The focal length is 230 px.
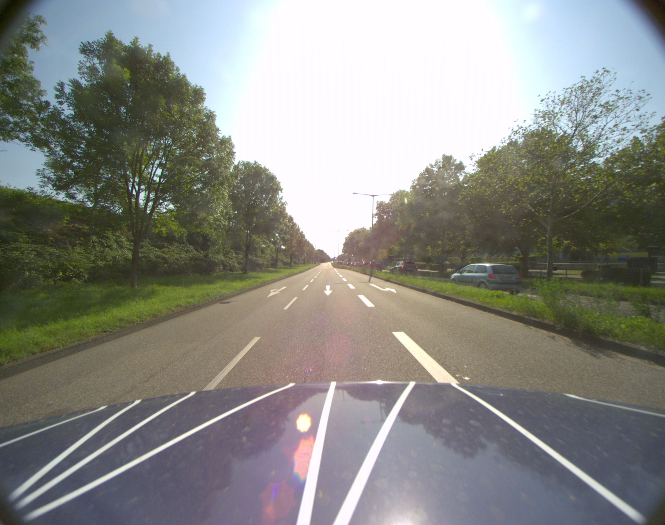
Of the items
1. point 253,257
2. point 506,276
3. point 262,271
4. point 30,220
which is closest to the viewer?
point 506,276

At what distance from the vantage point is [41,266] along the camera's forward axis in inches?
385

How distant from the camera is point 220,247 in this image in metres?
27.5

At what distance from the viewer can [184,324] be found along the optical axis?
6.72 meters

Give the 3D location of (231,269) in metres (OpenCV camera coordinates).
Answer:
(-11.52, 0.47, 26.34)

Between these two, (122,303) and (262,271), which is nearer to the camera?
(122,303)

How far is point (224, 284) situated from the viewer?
14578 mm

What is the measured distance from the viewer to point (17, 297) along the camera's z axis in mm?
8182

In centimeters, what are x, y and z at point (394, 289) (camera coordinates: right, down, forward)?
(354, 141, 1367)

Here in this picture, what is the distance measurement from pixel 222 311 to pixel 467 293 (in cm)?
919

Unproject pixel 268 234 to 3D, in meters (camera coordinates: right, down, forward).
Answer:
(-6.68, -3.15, 24.03)

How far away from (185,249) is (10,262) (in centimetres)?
1423

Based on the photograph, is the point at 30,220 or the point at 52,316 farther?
the point at 30,220

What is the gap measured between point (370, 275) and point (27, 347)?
75.8ft

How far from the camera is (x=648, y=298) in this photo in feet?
32.3

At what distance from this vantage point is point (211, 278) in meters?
19.4

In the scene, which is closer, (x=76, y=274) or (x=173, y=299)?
(x=173, y=299)

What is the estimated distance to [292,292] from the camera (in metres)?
13.3

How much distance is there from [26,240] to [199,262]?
400 inches

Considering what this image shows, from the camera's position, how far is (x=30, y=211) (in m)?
13.9

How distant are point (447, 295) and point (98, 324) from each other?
10909mm

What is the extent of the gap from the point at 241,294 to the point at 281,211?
44.5 feet

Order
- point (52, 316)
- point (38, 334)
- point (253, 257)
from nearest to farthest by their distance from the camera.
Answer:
point (38, 334) → point (52, 316) → point (253, 257)
